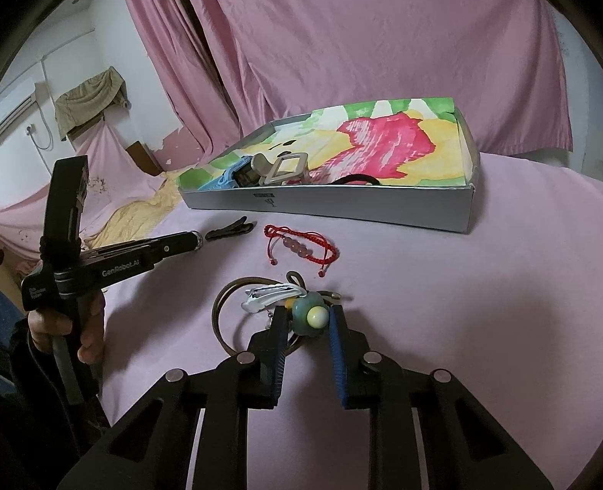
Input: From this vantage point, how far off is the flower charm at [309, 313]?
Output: 109 millimetres
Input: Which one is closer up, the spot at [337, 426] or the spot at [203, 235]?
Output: the spot at [337, 426]
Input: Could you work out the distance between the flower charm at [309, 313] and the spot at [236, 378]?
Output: 53 millimetres
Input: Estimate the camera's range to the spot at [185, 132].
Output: 1610 millimetres
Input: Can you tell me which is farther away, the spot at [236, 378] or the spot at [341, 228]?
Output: the spot at [341, 228]
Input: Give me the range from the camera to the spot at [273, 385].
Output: 66 millimetres
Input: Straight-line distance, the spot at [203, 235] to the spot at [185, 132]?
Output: 1852 millimetres
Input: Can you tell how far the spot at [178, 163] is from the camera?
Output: 1987 millimetres
